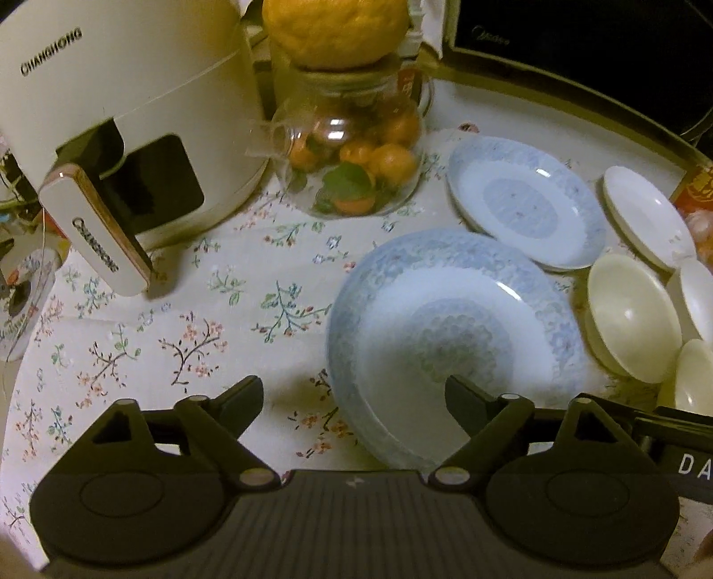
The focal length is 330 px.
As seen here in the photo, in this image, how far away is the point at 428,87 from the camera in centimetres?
29.4

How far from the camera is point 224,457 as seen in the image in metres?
0.065

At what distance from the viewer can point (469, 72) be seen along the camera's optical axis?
0.308 meters

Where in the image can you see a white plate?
[645,216]

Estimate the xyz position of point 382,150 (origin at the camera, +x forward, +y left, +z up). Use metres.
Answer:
(0.258, -0.025, 0.127)

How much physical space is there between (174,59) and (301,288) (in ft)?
0.629

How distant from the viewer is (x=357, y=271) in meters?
0.231

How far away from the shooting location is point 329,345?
0.202m

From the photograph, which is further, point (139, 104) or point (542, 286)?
point (542, 286)

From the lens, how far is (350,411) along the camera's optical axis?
191mm

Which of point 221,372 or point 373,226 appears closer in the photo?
point 221,372

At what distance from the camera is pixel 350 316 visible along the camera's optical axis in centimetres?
22.6

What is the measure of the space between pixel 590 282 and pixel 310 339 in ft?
0.718

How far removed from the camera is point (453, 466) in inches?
2.44

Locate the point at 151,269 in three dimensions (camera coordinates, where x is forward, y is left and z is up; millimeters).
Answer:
(217, 153, 24)

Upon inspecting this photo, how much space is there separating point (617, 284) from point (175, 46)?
1.268 ft

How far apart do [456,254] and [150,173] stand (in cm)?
24.4

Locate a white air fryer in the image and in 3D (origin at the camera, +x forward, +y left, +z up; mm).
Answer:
(120, 111), at (148, 151, 123)

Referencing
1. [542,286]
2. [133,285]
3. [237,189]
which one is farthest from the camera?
[237,189]
